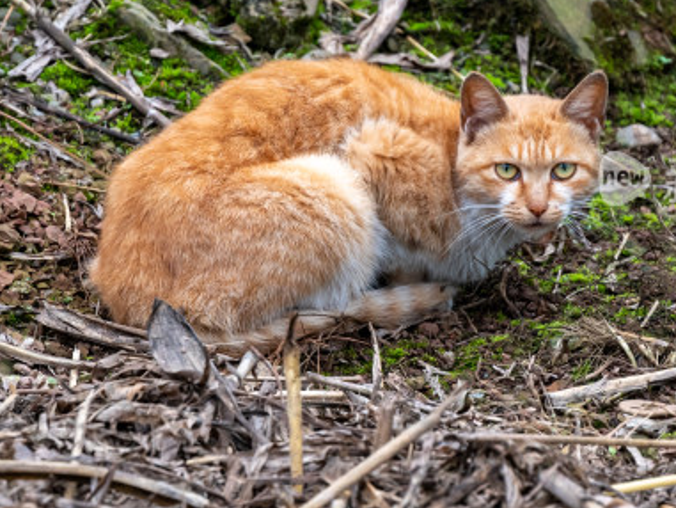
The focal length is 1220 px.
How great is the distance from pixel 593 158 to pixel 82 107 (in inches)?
109

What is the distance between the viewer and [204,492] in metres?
3.86

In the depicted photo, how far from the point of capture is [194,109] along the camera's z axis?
20.2 ft

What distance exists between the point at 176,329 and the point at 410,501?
134 cm

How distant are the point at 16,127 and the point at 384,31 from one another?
2.37 meters

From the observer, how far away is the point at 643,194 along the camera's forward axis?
266 inches

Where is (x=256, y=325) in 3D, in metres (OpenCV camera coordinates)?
(-0.35, 0.31, 5.21)

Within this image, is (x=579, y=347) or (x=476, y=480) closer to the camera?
(x=476, y=480)

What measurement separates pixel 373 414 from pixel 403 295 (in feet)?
3.94

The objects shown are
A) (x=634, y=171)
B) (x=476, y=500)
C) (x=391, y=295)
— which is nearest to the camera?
(x=476, y=500)

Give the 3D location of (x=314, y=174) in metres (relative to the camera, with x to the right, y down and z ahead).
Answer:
(-0.10, -0.35, 5.39)

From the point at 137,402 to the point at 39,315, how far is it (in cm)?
105

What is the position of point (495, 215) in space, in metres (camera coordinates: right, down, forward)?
(0.72, -0.18, 5.61)

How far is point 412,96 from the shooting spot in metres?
6.03

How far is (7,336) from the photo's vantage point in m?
5.10

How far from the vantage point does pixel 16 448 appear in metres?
3.97

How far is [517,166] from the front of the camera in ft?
18.3

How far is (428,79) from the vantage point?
290 inches

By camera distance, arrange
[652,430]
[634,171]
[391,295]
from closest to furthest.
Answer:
[652,430]
[391,295]
[634,171]

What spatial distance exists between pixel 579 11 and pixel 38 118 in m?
3.38

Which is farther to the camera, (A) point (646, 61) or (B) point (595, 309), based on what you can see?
(A) point (646, 61)

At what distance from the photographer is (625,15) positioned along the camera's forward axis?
7.70 m

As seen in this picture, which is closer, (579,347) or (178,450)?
(178,450)
